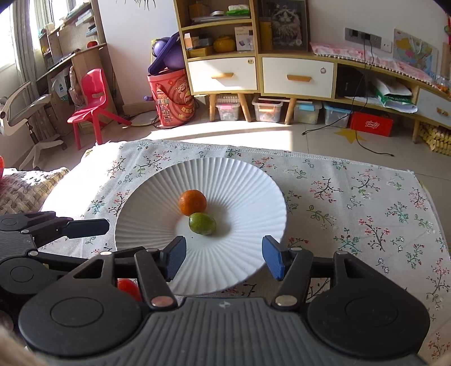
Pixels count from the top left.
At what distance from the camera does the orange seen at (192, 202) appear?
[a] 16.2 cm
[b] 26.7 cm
[b] 26.7 cm
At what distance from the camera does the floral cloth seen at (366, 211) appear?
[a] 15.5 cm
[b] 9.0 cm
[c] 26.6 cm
[c] 26.6 cm
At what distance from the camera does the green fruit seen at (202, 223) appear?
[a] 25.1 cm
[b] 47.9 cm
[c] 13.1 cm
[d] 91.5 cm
[a] 25.1 cm
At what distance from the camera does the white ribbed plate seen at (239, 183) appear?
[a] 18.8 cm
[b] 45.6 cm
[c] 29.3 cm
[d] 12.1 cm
[c] 29.3 cm
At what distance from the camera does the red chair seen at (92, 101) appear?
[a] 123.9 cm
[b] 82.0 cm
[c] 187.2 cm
[a] 123.9 cm
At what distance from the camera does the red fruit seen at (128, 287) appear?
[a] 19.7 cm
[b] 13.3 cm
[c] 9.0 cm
[a] 19.7 cm
